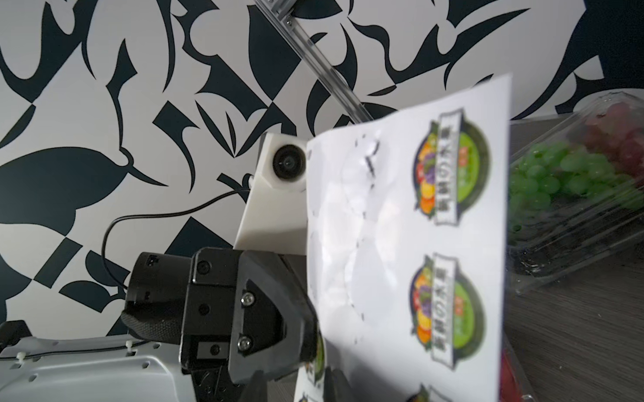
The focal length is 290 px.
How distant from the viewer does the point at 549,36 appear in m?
0.438

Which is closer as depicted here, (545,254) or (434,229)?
(434,229)

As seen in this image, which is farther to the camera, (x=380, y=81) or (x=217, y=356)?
(x=380, y=81)

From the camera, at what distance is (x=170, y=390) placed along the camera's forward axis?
0.245 meters

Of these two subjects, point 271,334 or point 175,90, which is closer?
point 271,334

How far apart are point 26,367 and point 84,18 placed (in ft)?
1.874

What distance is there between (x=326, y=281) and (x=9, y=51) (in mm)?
713

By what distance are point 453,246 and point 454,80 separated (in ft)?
1.980

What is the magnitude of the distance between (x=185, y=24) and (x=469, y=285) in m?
0.735

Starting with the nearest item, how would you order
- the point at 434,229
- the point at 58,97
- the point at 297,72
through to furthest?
the point at 434,229 → the point at 58,97 → the point at 297,72

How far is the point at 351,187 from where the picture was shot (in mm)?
90

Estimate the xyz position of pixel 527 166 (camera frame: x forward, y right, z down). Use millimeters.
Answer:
(365, 242, -36)

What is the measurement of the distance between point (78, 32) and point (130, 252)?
0.405 m

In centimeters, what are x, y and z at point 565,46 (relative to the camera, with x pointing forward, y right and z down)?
(43.5, 33.2, -19.6)

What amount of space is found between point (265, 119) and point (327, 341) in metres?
0.678

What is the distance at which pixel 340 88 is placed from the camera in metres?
0.786

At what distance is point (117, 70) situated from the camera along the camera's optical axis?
22.02 inches

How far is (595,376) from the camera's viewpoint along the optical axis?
0.284 metres

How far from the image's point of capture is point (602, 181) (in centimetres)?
31.3

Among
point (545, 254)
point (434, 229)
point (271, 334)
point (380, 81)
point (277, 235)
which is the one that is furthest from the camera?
point (380, 81)

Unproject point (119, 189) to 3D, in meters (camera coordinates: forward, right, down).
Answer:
(0.576, -0.420, -0.022)

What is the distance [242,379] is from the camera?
141mm

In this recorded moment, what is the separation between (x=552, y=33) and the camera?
0.431m
